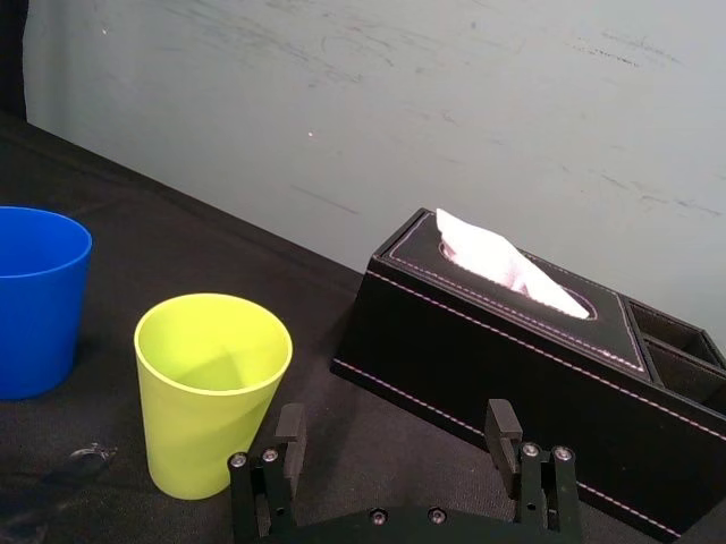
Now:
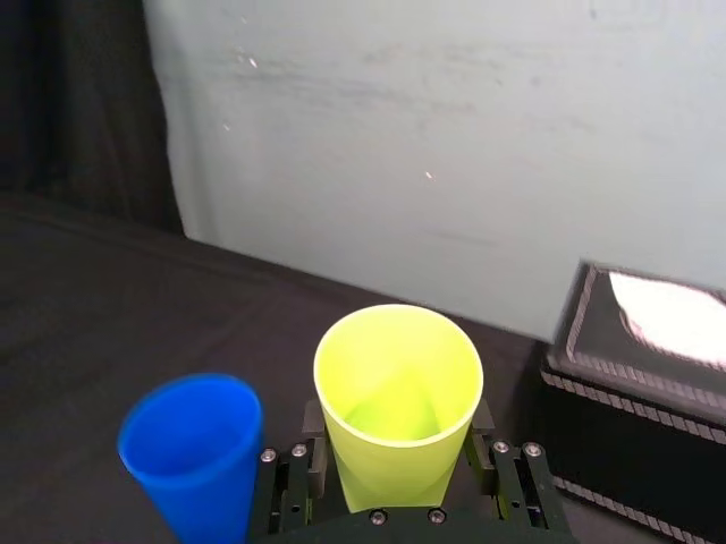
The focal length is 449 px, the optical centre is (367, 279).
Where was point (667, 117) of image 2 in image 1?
[513, 130]
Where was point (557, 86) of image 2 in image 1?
[435, 80]
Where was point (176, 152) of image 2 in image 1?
[32, 42]
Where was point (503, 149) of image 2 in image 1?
[381, 125]
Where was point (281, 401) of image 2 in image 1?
[113, 283]
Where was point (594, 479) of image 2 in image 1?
[393, 372]
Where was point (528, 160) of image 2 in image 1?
[400, 141]
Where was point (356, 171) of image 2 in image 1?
[240, 115]
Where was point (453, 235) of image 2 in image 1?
[322, 198]
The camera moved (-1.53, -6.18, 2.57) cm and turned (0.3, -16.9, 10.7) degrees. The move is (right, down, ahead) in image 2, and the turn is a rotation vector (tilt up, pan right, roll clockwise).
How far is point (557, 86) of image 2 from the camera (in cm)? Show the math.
Match in image 1: (435, 80)
Lens distortion: small
With the camera's turn undone = (435, 80) rotated by (-0.3, 16.9, -10.7) degrees = (537, 44)
Shift in y = 44 - 86 = -42 px
Pixels from centre = 44 - 279 = -235 px
Depth = (focal length × move down - pixels from centre × move ahead) / shift = (449 × (-6.18) - (-235) × 2.57) / (-42) = (-2774.82 - (-603.95)) / (-42) = -2170.87 / (-42) = 51.7 cm
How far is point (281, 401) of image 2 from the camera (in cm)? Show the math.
Match in image 1: (113, 283)
Lens distortion: small
With the camera's turn undone = (113, 283) rotated by (-0.3, 16.9, -10.7) degrees = (271, 315)
Shift in y = 315 - 401 = -86 px
Pixels from centre = 315 - 279 = 36 px
Depth = (focal length × move down - pixels from centre × move ahead) / shift = (449 × (-6.18) - 36 × 2.57) / (-86) = (-2774.82 - 92.52) / (-86) = -2867.34 / (-86) = 33.3 cm
